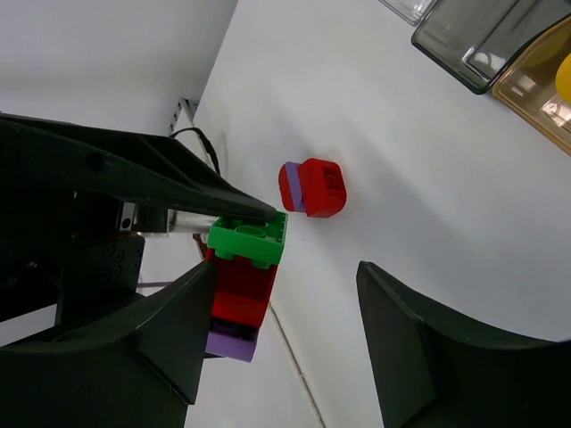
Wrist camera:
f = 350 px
<question>Distance from the spot at pixel (448, 25) to the spot at pixel (318, 102)? (in cm)</question>
<answer>19.5</answer>
<question>Between the spot at pixel (448, 25) and the spot at pixel (122, 312), which is further from where the shot was taken?</question>
<answer>spot at pixel (448, 25)</answer>
<question>Work out how far the spot at pixel (378, 293) is from the camera's viewpoint. (in cm)</question>
<answer>11.6</answer>
<question>Quick one: depth of the spot at pixel (318, 102)? (in cm)</question>
<answer>44.1</answer>
<question>Give me the range from the camera to the spot at pixel (493, 295). (in cm)</question>
<answer>26.8</answer>
<question>Need depth of the spot at pixel (13, 155) from the camera. (in cm)</question>
<answer>12.2</answer>
